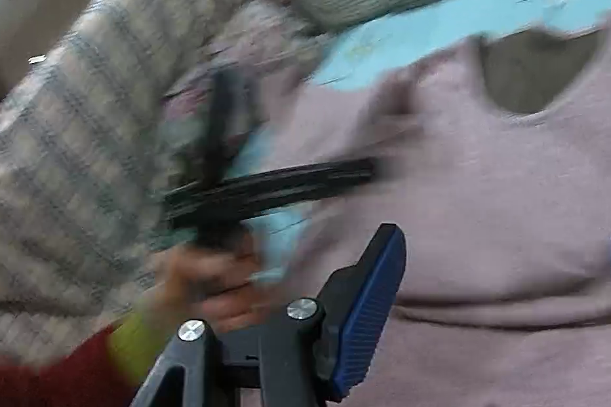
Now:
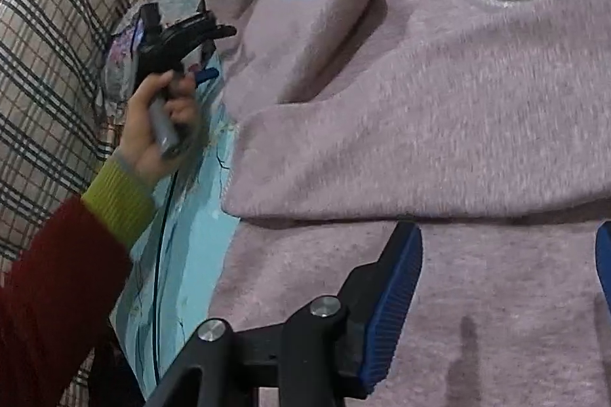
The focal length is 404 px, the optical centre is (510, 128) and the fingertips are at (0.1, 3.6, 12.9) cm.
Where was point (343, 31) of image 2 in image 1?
[382, 126]
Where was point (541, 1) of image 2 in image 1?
[543, 113]
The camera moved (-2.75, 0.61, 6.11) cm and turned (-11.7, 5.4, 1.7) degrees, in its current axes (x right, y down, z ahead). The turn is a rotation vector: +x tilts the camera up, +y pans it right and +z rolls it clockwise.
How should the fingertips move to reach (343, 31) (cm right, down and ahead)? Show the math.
Match in image 1: (382, 126)
Lens distortion: too large to triangulate
Depth by eye ≈ 30.4 cm
Right of the camera ≈ -13.6 cm
Down from the camera ≈ -7.9 cm
From the fingertips = (right, down, depth) − fingertips = (-13.6, -7.9, 30.4) − (0.1, 3.6, 12.9) = (-13.7, -11.5, 17.5) cm
Would the fingertips close on that exact spot? no
